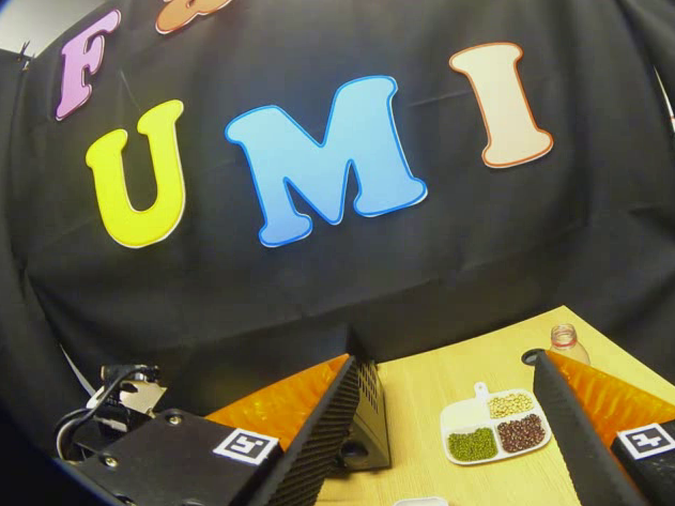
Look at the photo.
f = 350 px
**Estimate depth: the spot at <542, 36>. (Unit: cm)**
About 48.8 cm

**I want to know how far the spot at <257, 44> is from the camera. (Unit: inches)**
About 22.1 in

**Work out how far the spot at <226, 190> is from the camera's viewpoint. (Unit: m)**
About 0.644 m

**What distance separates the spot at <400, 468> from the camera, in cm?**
About 41.8 cm

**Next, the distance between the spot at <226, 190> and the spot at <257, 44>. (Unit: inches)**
About 13.3 in

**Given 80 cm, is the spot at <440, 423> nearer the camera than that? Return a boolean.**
True

